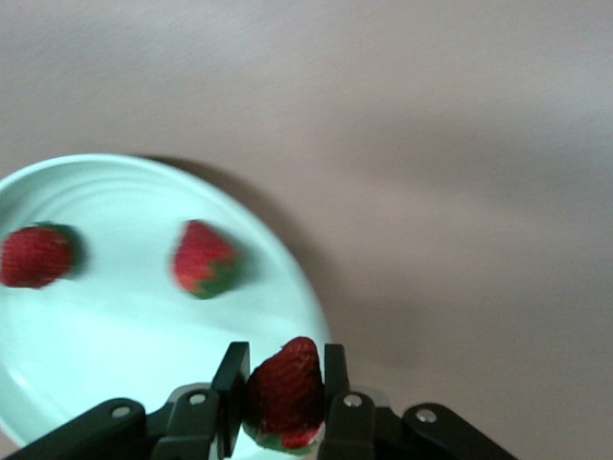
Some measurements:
checking depth order, pixel (256, 378) or the mint-green plate @ (25, 339) nearer the camera? Format: JSON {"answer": "pixel (256, 378)"}
is pixel (588, 156) behind pixel (53, 421) depth-wise
Format: JSON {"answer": false}
Which of pixel (164, 413) and pixel (197, 77) is at the greater distance from the camera? Format: JSON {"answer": "pixel (197, 77)"}
Pixel (197, 77) and pixel (588, 156): distance, in millimetres? Roughly is fine. Format: JSON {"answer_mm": 173}
Work out how far pixel (256, 378) is from the mint-green plate @ (25, 339). In millimetres, please. Roughly is fine. Format: JSON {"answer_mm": 172}
